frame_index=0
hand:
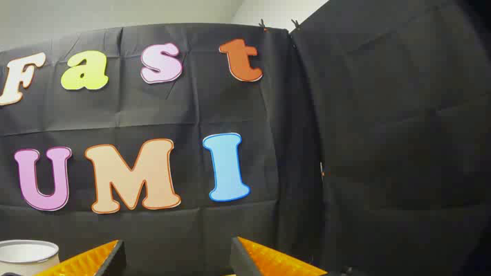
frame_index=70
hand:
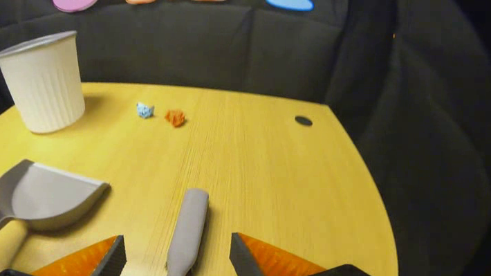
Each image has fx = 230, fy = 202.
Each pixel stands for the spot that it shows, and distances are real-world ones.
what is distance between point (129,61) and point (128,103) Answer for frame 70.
8.5 in

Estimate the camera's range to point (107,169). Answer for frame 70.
14.9 in

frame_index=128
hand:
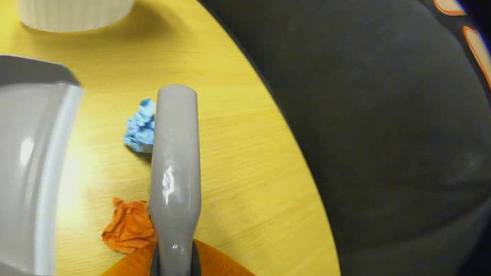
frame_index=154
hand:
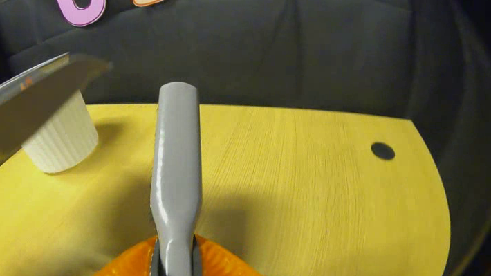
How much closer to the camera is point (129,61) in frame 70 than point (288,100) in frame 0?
16.5 in

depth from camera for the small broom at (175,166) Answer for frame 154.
4.7 in

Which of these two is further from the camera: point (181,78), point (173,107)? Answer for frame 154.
point (181,78)

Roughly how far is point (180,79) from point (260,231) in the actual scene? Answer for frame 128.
10.2 in

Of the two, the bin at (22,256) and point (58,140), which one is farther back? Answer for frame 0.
point (58,140)

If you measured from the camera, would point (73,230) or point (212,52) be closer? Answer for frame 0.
point (73,230)

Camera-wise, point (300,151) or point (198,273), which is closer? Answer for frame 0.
point (198,273)

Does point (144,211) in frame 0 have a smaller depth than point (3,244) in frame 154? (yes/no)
no

